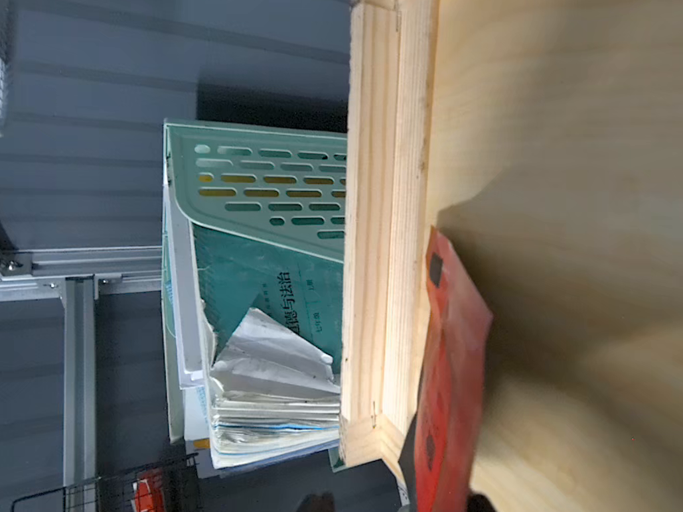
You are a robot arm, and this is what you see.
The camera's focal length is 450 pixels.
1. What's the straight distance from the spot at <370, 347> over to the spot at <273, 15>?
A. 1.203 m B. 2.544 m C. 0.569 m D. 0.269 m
D.
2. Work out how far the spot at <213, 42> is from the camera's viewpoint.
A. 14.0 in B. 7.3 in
A.
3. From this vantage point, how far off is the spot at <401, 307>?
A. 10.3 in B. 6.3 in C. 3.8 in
B.
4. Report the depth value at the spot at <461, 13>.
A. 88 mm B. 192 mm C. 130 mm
C.
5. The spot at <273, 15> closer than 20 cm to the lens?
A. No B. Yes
A.
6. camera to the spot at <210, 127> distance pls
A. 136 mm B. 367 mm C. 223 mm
B.
